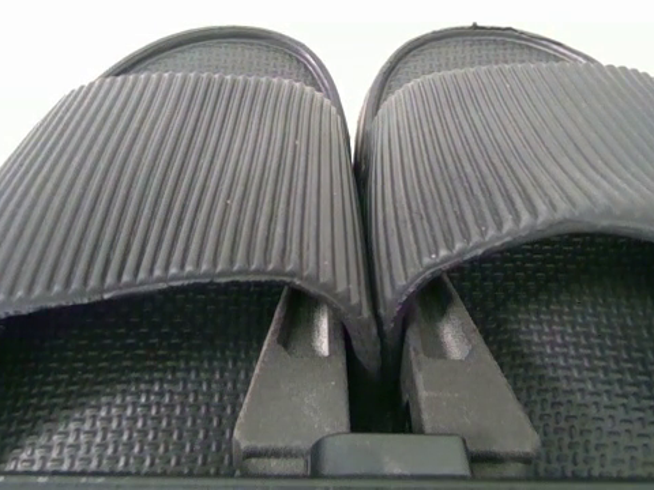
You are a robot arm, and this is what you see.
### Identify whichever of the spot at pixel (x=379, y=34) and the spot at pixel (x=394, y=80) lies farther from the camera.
the spot at pixel (x=379, y=34)

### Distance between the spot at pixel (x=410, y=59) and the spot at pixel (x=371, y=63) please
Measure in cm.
30 cm

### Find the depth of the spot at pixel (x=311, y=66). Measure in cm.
13 cm

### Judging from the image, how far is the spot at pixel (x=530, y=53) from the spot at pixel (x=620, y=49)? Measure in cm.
30 cm

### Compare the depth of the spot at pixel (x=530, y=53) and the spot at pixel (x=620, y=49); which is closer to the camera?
the spot at pixel (x=530, y=53)

